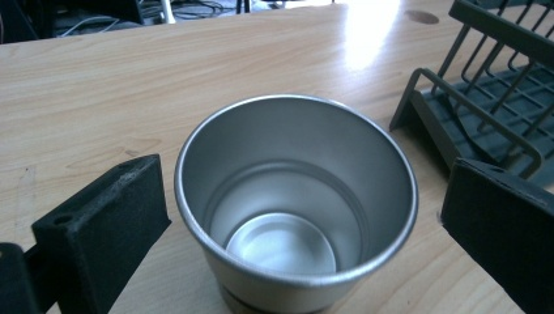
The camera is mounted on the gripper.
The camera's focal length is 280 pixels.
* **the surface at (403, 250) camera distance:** 17 centimeters
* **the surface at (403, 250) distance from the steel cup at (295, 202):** 7 centimeters
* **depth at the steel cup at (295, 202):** 16 centimeters
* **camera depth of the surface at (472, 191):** 8 centimeters
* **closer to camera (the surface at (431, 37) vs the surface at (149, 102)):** the surface at (149, 102)
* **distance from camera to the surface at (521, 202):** 6 centimeters
